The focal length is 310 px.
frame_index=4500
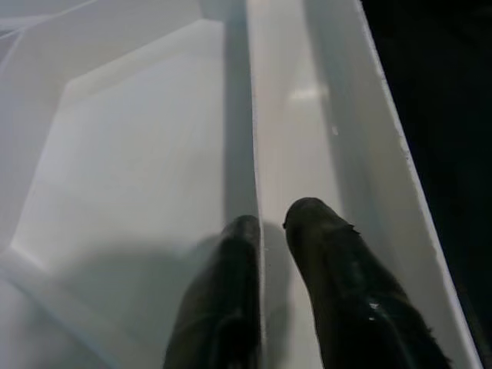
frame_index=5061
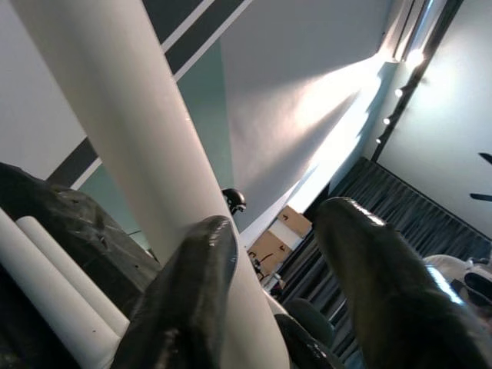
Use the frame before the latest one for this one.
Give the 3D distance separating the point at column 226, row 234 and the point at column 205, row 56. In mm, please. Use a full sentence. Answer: The point at column 226, row 234 and the point at column 205, row 56 sit about 156mm from each other.
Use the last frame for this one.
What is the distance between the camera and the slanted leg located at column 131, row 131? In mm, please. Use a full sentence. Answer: Along the camera's viewing axis, the slanted leg located at column 131, row 131 is 89mm out.
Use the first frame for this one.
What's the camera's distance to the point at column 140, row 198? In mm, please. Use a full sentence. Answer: The picture puts the point at column 140, row 198 at a depth of 165mm.
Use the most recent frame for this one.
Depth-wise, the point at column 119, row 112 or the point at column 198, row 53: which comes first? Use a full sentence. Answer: Between the point at column 119, row 112 and the point at column 198, row 53, the one closer to the camera is the point at column 119, row 112.
